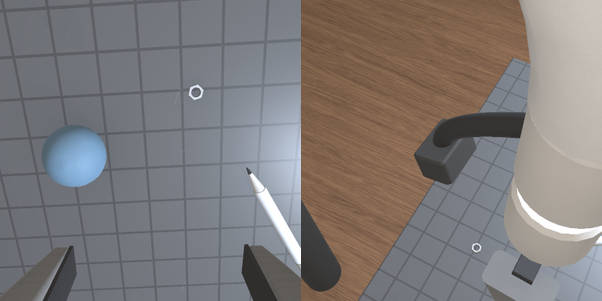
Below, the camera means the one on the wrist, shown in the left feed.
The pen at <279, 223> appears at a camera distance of 21 centimetres.
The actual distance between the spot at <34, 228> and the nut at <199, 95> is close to 18 centimetres.
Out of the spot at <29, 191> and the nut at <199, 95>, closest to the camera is the nut at <199, 95>.
